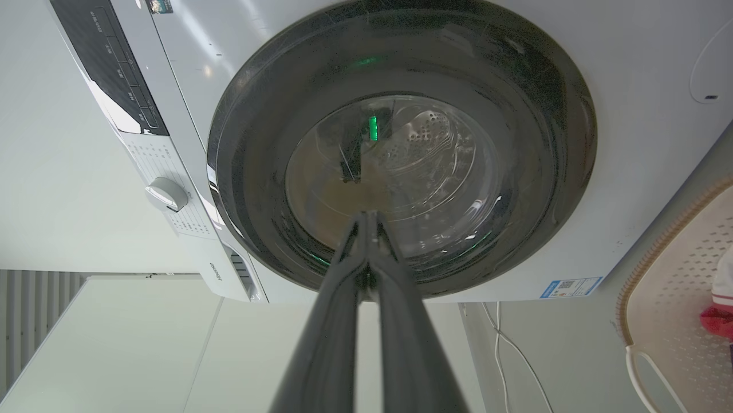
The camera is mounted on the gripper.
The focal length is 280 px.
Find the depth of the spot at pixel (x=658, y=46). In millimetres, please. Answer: 294
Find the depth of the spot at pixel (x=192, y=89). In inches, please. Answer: 12.8
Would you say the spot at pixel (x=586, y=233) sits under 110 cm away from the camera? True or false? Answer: True
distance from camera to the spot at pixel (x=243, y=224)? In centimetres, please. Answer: 40.6
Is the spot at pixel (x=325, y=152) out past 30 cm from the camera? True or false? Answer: True
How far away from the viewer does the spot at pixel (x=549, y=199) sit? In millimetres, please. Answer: 383
